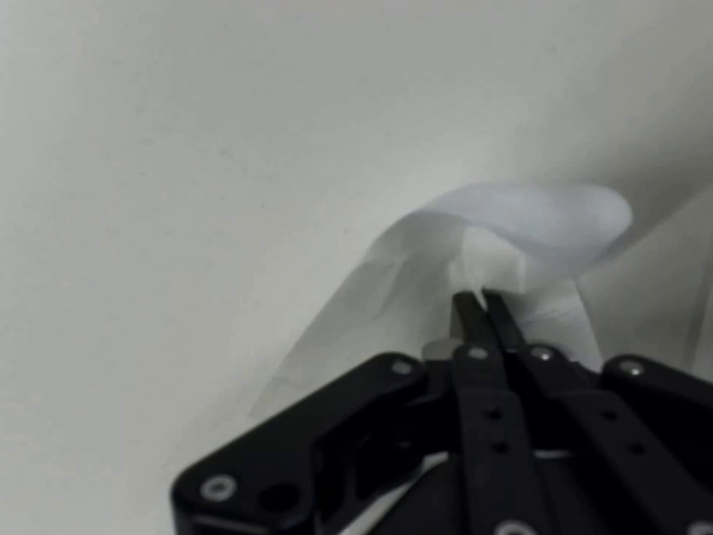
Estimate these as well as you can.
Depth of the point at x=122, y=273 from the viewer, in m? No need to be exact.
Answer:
0.17 m
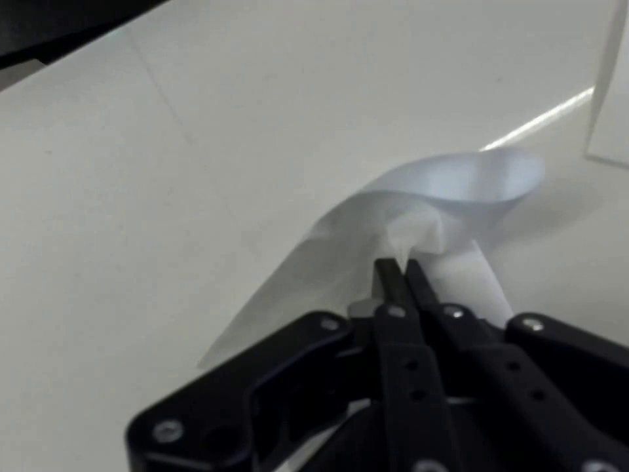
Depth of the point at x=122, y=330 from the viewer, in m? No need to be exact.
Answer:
0.17 m
